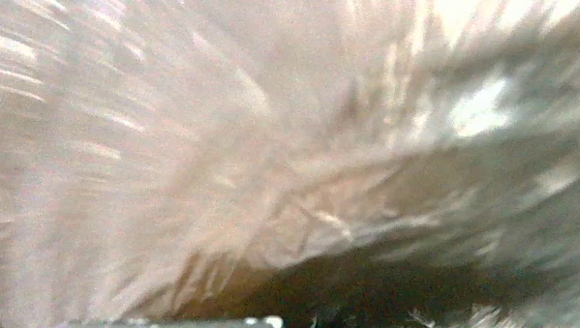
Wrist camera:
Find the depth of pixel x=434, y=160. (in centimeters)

6.4 cm

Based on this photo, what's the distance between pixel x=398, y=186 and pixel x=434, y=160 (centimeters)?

0.7 cm

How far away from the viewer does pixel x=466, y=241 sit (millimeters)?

67 mm

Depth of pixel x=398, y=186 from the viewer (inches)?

2.6 in

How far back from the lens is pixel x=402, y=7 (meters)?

0.063 m

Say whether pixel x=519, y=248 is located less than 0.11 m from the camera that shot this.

yes

